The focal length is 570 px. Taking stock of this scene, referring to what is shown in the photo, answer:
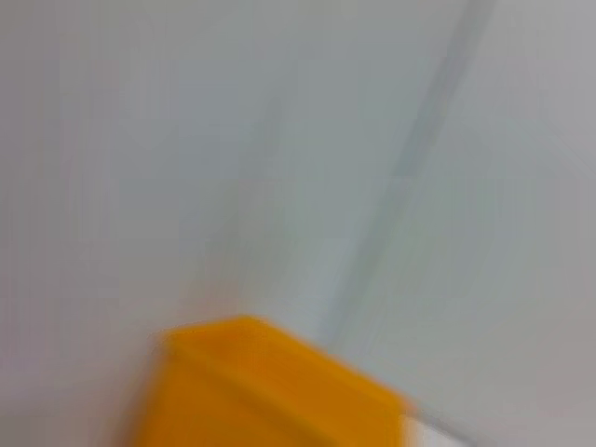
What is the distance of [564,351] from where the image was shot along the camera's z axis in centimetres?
73.1

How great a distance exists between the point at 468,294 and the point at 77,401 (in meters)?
0.544

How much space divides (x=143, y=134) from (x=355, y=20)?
9.03 inches

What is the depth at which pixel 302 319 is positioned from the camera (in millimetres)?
702

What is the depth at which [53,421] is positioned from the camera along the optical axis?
1.311 feet

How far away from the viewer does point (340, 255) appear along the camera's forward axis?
2.341 ft

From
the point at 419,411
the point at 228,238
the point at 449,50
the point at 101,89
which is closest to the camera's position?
the point at 101,89

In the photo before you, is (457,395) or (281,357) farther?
(457,395)

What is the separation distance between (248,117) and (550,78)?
1.604 feet

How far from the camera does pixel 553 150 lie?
734mm

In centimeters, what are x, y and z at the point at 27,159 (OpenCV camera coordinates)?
(-13.6, -3.4, 29.4)

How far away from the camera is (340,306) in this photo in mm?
804

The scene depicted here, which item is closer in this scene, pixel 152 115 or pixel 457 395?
pixel 152 115

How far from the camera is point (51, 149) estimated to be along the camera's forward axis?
30.3 centimetres

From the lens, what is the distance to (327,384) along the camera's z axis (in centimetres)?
53.8

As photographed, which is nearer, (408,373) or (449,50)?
(449,50)

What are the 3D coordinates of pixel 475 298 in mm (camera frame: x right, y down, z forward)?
(251, 99, 779)

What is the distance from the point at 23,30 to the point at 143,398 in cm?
31.9

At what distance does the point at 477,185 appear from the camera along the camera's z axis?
77.8cm

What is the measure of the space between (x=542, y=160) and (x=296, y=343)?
41.9cm

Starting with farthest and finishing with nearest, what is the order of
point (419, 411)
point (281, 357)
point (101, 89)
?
point (419, 411) → point (281, 357) → point (101, 89)

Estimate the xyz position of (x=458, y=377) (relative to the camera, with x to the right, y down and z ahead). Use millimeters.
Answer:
(230, 210, 788)

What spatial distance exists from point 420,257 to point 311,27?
1.501ft
